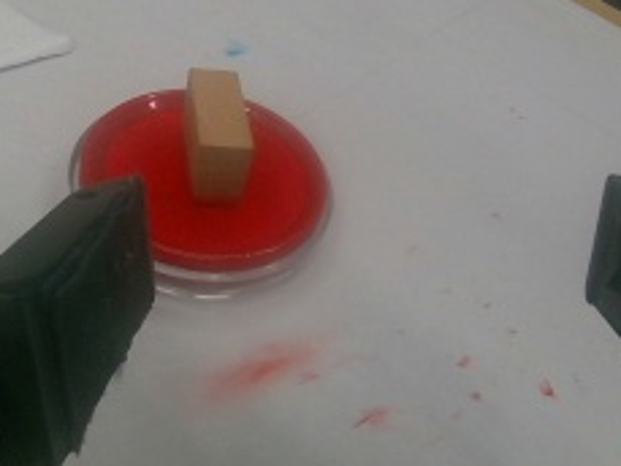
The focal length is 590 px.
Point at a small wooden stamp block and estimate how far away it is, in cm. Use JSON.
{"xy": [215, 134], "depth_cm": 16.0}
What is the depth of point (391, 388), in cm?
16.5
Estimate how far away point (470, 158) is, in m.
0.253
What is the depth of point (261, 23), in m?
0.281
